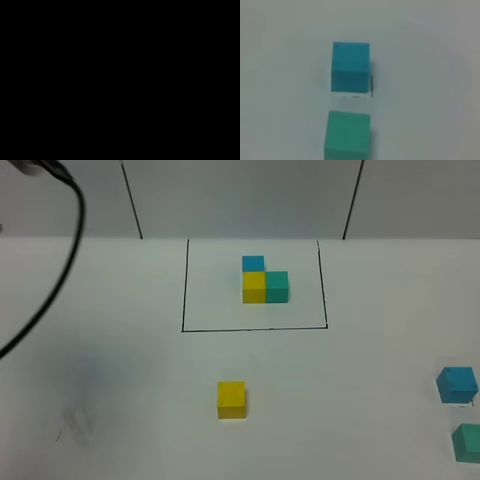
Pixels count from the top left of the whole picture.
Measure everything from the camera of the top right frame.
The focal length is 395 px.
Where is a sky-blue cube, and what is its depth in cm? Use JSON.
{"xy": [350, 65], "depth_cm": 41.6}
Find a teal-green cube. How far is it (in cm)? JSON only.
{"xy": [347, 138], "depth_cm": 36.7}
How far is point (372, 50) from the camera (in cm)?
48.0
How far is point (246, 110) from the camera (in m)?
0.427
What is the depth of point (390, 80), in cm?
45.2
